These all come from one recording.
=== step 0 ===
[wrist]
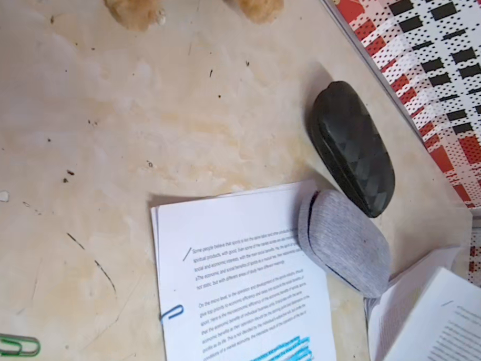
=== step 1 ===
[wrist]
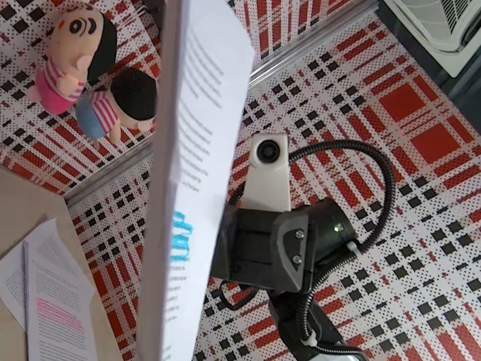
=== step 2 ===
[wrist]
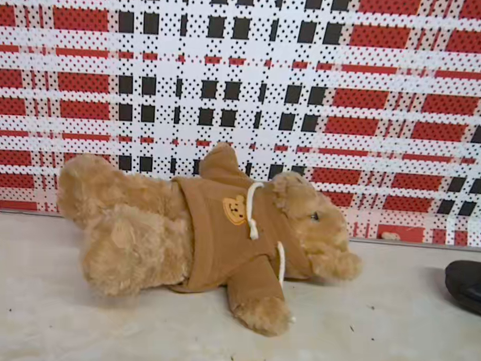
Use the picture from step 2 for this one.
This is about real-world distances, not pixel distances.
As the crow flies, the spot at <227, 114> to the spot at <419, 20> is 9.5 in.
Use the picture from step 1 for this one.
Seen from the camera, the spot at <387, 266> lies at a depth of 34.3 in.
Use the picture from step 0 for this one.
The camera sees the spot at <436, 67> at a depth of 23.6 in.
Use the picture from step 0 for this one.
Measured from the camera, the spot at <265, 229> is 13.0 in away.
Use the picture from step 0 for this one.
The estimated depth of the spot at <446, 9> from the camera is 20.4 in.
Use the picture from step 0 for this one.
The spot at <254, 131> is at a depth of 13.1 in.
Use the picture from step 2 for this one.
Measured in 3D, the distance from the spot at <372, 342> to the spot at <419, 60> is 13.4 in.
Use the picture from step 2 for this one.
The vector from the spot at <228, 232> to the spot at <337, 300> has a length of 5.7 in.
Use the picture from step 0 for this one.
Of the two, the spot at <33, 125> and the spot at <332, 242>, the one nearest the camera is the spot at <33, 125>.
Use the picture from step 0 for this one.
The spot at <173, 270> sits 9.6 in from the camera.
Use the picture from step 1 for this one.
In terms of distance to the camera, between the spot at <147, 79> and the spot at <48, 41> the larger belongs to the spot at <147, 79>.
